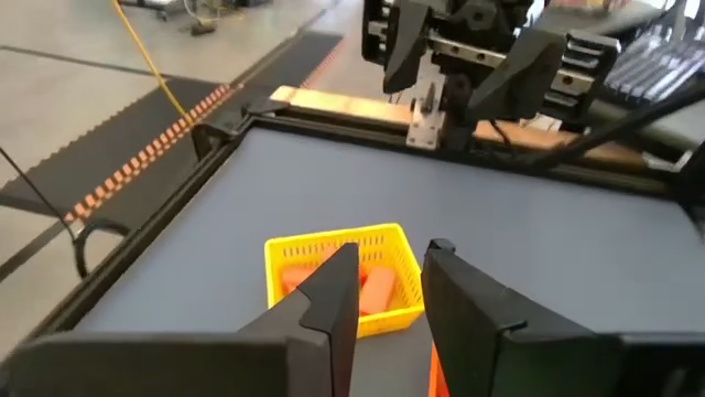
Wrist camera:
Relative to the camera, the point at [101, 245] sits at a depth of 1.353 m.
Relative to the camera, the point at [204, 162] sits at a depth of 0.553 m.
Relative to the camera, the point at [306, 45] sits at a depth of 3.358 m.
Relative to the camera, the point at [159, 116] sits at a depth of 2.290 m.
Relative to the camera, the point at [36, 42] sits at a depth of 3.046 m.
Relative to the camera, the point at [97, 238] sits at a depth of 1.373 m.
